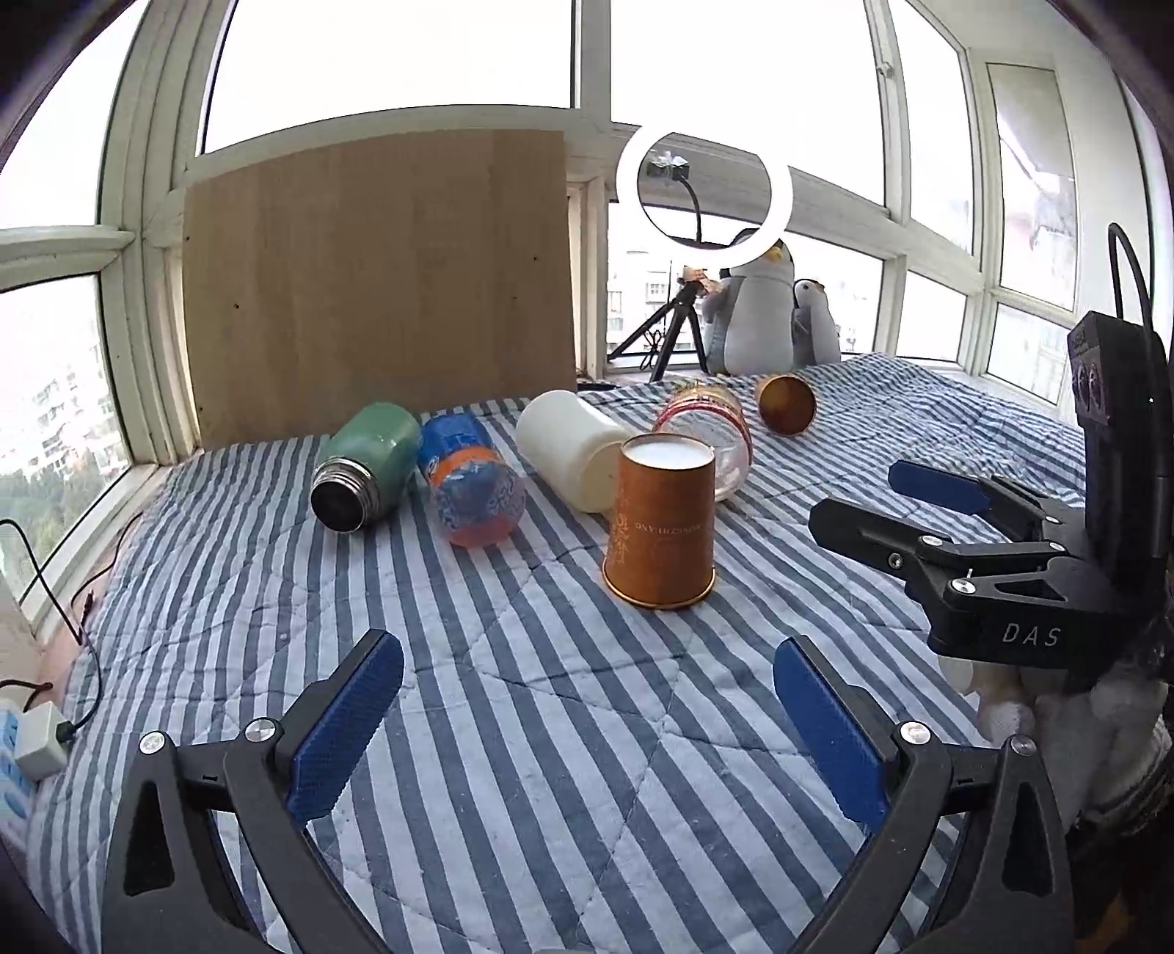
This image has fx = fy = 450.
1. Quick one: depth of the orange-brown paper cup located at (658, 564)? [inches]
9.3 inches
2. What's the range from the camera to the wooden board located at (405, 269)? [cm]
48.0 centimeters
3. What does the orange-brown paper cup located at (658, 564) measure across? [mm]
55 millimeters
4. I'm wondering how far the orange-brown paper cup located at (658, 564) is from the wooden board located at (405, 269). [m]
0.485 meters
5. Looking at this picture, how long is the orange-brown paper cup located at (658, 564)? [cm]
9.8 centimeters
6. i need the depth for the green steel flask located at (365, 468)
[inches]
11.7 inches
